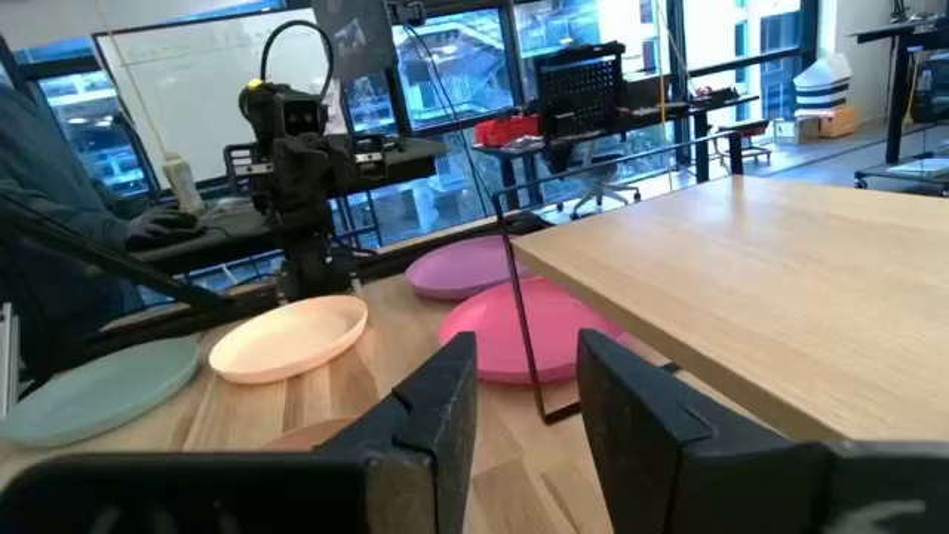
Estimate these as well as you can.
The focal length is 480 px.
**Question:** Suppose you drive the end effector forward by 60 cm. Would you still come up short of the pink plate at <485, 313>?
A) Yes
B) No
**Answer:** B

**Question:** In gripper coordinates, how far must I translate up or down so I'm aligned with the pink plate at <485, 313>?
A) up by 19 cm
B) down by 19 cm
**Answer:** B

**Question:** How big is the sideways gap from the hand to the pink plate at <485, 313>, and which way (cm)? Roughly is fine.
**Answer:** Left by 1 cm.

